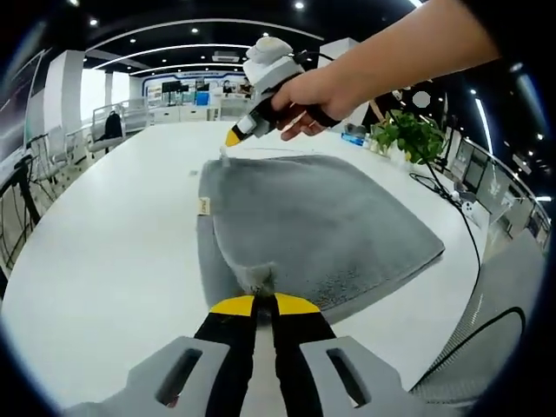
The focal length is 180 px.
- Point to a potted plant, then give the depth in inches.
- (408, 139), 23.9 inches
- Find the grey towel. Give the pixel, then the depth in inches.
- (329, 226), 9.0 inches
